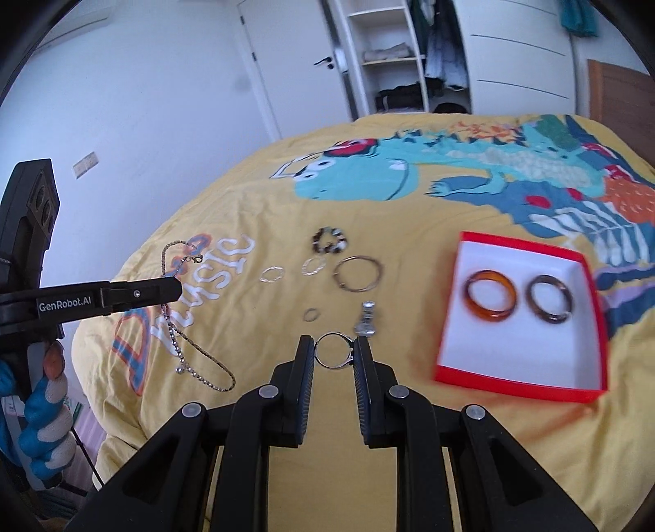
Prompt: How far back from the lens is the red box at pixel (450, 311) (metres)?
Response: Depth: 0.279 metres.

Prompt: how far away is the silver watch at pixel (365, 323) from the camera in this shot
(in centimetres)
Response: Its depth is about 30.0 centimetres.

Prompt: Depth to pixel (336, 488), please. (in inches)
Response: Approximately 6.7 inches.

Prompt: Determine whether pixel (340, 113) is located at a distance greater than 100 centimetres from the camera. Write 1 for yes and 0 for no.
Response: 1

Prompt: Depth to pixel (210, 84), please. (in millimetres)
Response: That's 1415 millimetres.

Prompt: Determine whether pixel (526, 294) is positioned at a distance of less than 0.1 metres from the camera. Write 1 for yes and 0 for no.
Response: 0

